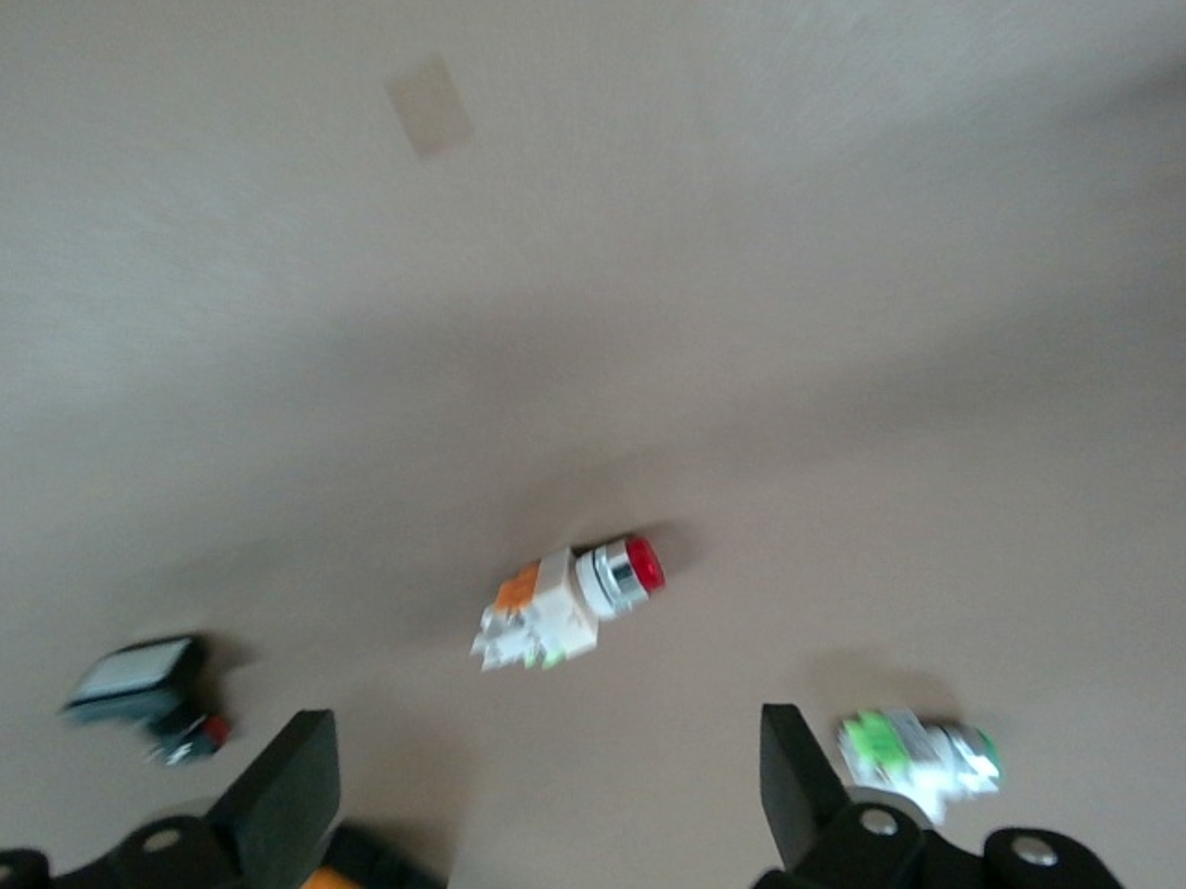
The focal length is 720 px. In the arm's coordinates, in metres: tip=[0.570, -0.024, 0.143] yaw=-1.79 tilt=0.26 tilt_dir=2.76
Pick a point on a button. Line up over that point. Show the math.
Button: pixel (566, 602)
Where the gripper would land: (588, 479)
Offset right in the picture ≈ -0.009 m
Offset up in the picture ≈ -0.040 m
Picture right, in the arm's axes = (cos(yaw), sin(yaw)) = (cos(-1.79), sin(-1.79)) = (-0.217, -0.976)
Picture up, in the arm's axes = (-sin(yaw), cos(yaw)) = (0.976, -0.217)
Move = offset right × picture right + offset up × picture up = -0.009 × (-0.217, -0.976) + (-0.040) × (0.976, -0.217) = (-0.037, 0.017) m
Goal = tip + move = (0.570, -0.024) + (-0.037, 0.017) = (0.533, -0.007) m
Distance to move = √((-0.037)² + 0.017²) = 0.041 m
Already lined up (within 0.02 m)? 0.041 ≥ 0.02, so no
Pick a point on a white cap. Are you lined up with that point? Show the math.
White cap: pixel (138, 676)
Where the gripper would land: (588, 479)
Offset right in the picture ≈ -0.200 m
Offset up in the picture ≈ -0.082 m
Picture right, in the arm's axes = (cos(yaw), sin(yaw)) = (cos(-1.79), sin(-1.79)) = (-0.217, -0.976)
Picture up, in the arm's axes = (-sin(yaw), cos(yaw)) = (0.976, -0.217)
Move = offset right × picture right + offset up × picture up = -0.200 × (-0.217, -0.976) + (-0.082) × (0.976, -0.217) = (-0.037, 0.213) m
Goal = tip + move = (0.570, -0.024) + (-0.037, 0.213) = (0.533, 0.189) m
Distance to move = √((-0.037)² + 0.213²) = 0.216 m
Lined up (within 0.02 m)? 0.216 ≥ 0.02, so no
